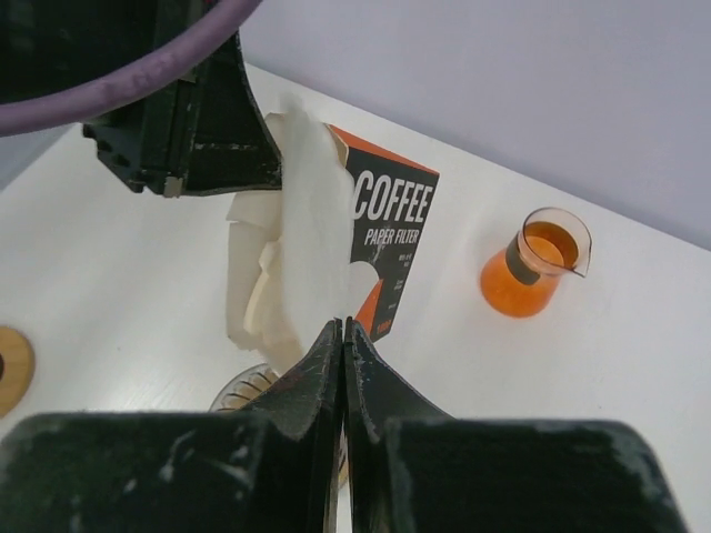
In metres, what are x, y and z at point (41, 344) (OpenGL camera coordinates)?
(-0.370, -0.088, -0.508)

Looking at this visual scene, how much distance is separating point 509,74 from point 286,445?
1.968 ft

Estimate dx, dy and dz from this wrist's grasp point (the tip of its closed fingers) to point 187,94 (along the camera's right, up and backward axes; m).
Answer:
(-0.063, 0.090, -0.022)

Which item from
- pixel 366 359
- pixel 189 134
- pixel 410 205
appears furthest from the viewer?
pixel 410 205

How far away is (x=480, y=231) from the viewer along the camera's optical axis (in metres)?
0.597

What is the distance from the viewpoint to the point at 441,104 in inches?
24.65

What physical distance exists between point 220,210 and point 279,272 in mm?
379

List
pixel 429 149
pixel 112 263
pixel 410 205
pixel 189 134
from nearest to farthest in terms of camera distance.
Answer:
pixel 189 134, pixel 410 205, pixel 112 263, pixel 429 149

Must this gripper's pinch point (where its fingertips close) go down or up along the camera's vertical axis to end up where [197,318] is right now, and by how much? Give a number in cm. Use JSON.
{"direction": "down", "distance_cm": 3.8}

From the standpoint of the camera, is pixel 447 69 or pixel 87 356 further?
pixel 447 69

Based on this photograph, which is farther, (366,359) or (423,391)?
(423,391)

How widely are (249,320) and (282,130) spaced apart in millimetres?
112

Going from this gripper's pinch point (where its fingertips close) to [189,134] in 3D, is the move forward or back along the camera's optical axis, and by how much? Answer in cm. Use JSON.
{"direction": "forward", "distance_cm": 3.0}

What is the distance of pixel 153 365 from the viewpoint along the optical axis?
0.501 m

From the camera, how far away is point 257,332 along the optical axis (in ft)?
0.861

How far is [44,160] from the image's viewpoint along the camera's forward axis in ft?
2.060

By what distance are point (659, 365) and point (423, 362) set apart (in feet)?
0.944

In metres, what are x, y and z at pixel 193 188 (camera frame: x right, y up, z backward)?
(-0.077, 0.039, -0.206)

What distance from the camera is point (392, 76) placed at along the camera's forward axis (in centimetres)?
62.6

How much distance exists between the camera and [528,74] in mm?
529

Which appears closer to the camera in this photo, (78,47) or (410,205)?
(78,47)

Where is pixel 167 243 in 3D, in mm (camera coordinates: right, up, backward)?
(-248, 35, -573)

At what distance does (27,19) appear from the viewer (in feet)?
0.428

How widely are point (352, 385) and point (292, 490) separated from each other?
0.157 feet

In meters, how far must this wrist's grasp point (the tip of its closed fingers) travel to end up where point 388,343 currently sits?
0.382

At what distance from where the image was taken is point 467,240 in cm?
59.0

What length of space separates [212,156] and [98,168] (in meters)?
0.524
